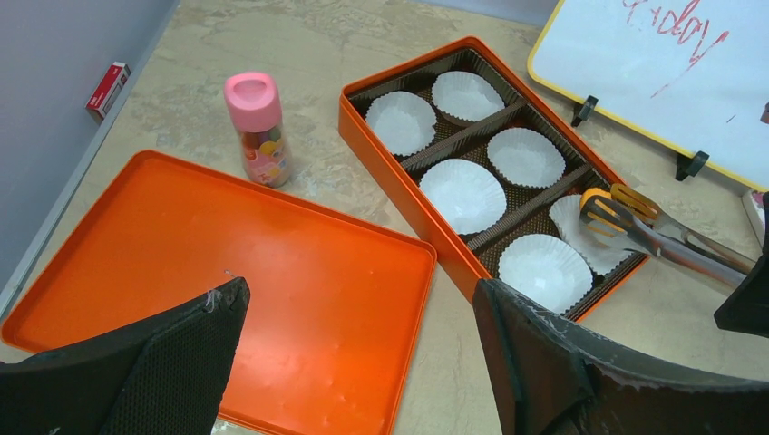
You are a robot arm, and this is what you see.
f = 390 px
depth reading for the orange box at <468, 254> (m): 0.341
point-to-point distance the orange box at <468, 254>–the pink-capped bottle at <252, 99> (m): 0.218
sensor-to-pink-capped bottle at <252, 99> distance (m): 0.302
the pink-capped bottle at <252, 99> measured width (m): 0.037
